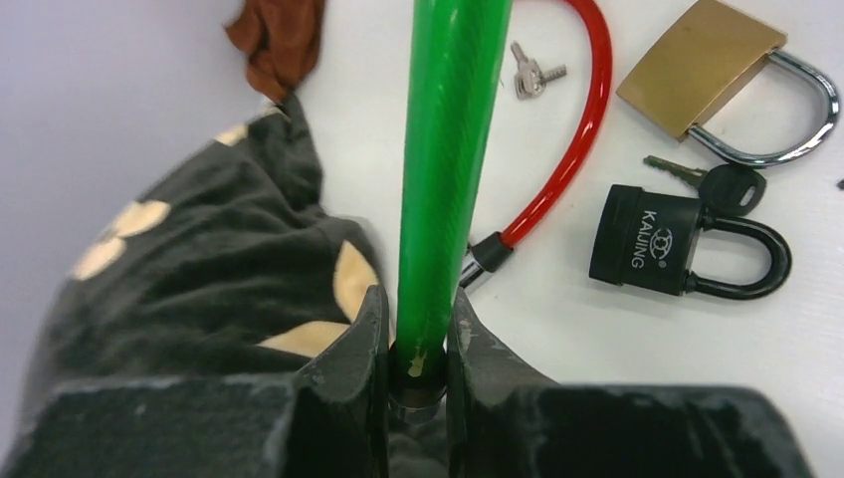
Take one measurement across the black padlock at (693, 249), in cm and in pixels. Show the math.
True size ~ 4.7 cm
Edges: (685, 292), (702, 202)
Size in pixels = sqrt((702 - 685)**2 + (292 - 202)**2) = 92 px
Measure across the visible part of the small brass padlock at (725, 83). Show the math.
True size ~ 9.7 cm
Edges: (663, 35), (811, 149)
Size in pixels = sqrt((811 - 663)**2 + (149 - 35)**2) = 187 px
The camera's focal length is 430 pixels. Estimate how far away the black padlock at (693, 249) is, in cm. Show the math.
Depth = focal length * true size / size in pixels = 430 * 4.7 / 92 = 22.0 cm
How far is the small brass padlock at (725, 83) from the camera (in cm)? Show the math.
Depth = focal length * true size / size in pixels = 430 * 9.7 / 187 = 22.3 cm
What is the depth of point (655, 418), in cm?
3.3
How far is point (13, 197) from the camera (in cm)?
45.7
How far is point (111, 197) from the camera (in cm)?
51.9
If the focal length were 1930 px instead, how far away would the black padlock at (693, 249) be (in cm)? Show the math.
Depth = focal length * true size / size in pixels = 1930 * 4.7 / 92 = 98.6 cm
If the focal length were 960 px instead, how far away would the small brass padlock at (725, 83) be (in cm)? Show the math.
Depth = focal length * true size / size in pixels = 960 * 9.7 / 187 = 49.8 cm
